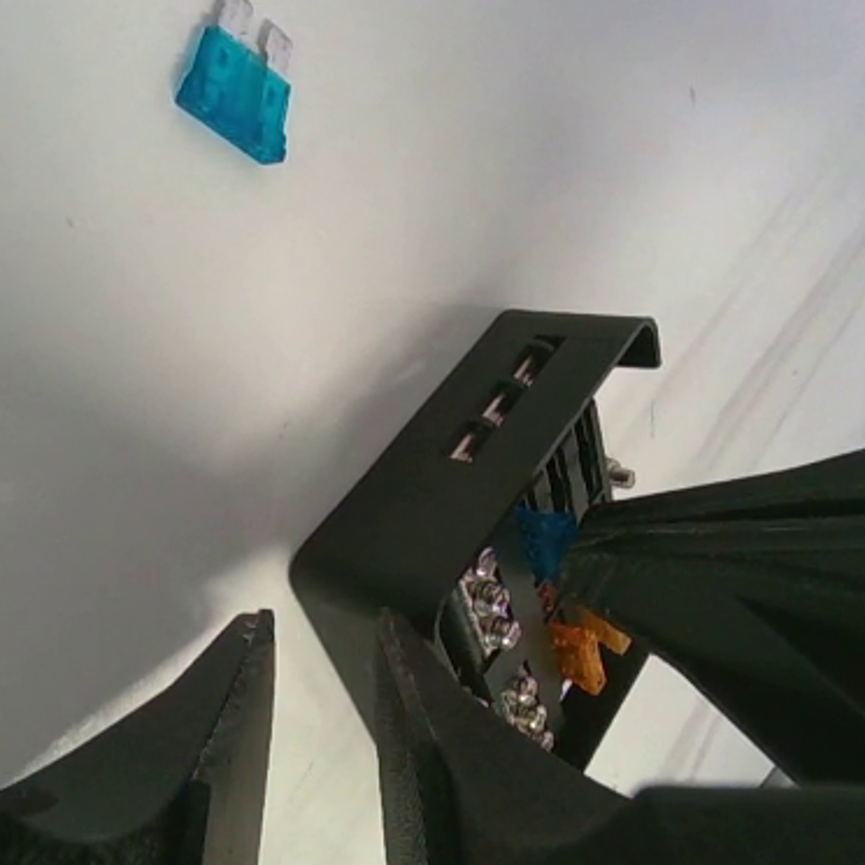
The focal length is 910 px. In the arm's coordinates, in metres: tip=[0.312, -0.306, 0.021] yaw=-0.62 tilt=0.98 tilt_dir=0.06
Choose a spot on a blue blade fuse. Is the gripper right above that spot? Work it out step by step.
Blue blade fuse: pixel (238, 89)
Where the gripper would land: (281, 621)
Error right in the image ≈ 0.003 m
Error up in the image ≈ 0.081 m
Image right, in the arm's axes = (cos(yaw), sin(yaw)) = (cos(-0.62), sin(-0.62)) = (0.814, -0.581)
Image up, in the arm's axes = (-sin(yaw), cos(yaw)) = (0.581, 0.814)
Move = error right · image right + error up · image up = 0.003 · (0.814, -0.581) + 0.081 · (0.581, 0.814) = (0.050, 0.064) m
Goal = tip + move = (0.312, -0.306) + (0.050, 0.064) = (0.362, -0.242) m
Length of the move = √(0.050² + 0.064²) = 0.081 m
Lined up (within 0.02 m)? 0.081 ≥ 0.02, so no
